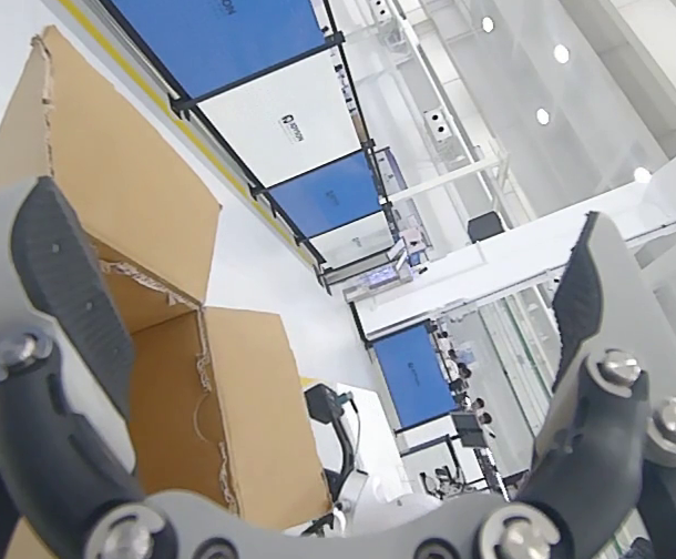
At what distance from the camera does the box @ (165, 376) appear in metres? No need to be exact.
0.6 m.
Is distance camera to the point at (518, 348) smaller than 10 m?
Yes.
Which sits further from the lens, the point at (306, 135) or the point at (142, 323)?
The point at (306, 135).
Along the viewing direction, how far away is the point at (480, 326) in metres? No need to be exact.
7.7 m.
How far away from the viewer does the point at (169, 48) sit in metres? No need to be exact.
2.7 m.
